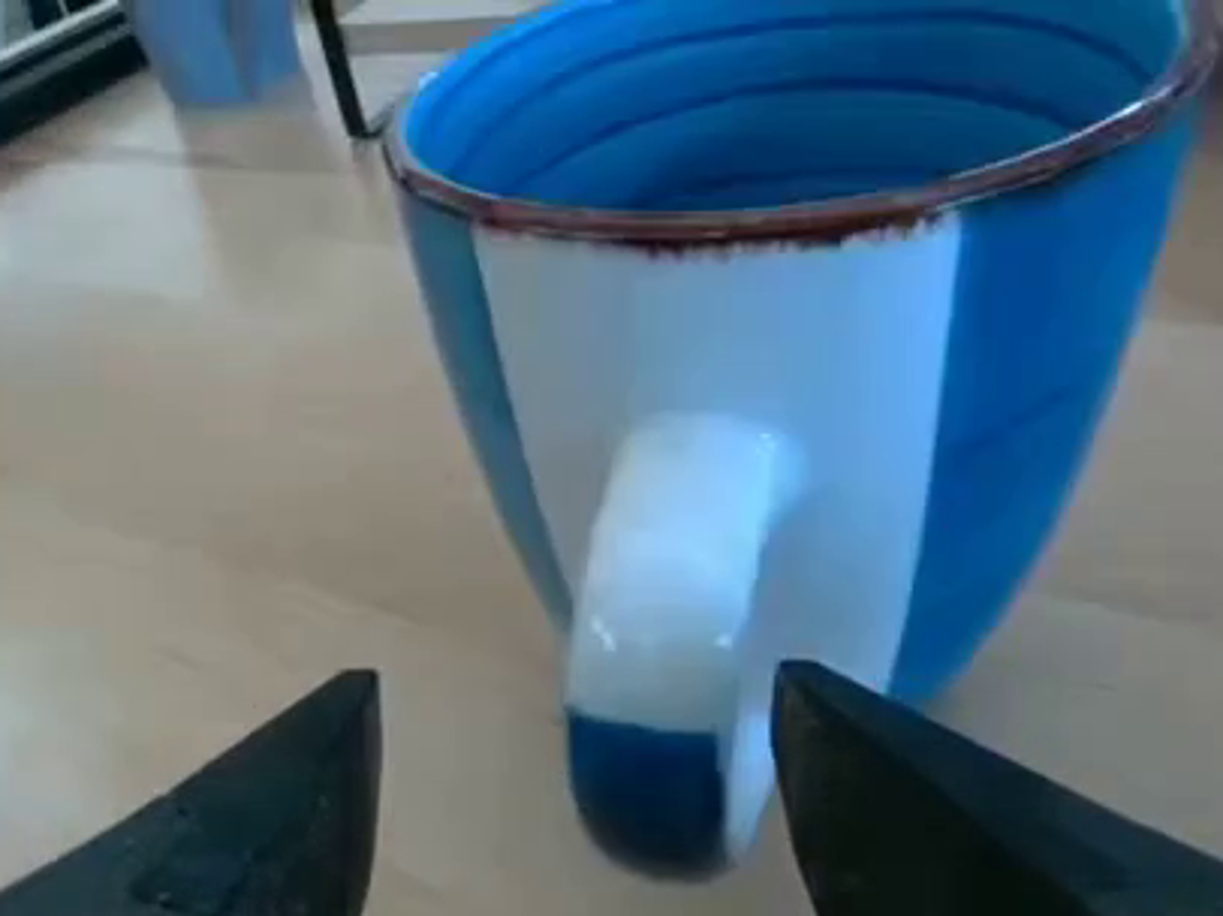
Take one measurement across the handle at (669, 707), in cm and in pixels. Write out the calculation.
Physical size ≈ 4.6 cm
Edges: (652, 869), (702, 416)
Apparent size = √((702 − 652)² + (869 − 416)²) = 456 px
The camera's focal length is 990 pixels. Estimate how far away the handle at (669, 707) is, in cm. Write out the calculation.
Distance from the camera = focal length × physical size ÷ apparent size = 990 × 4.6 ÷ 456 = 10.0 cm
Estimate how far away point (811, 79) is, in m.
0.148
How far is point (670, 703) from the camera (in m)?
0.091
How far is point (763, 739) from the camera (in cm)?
10.8
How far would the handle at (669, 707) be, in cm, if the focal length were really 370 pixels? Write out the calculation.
Distance from the camera = focal length × physical size ÷ apparent size = 370 × 4.6 ÷ 456 = 3.7 cm
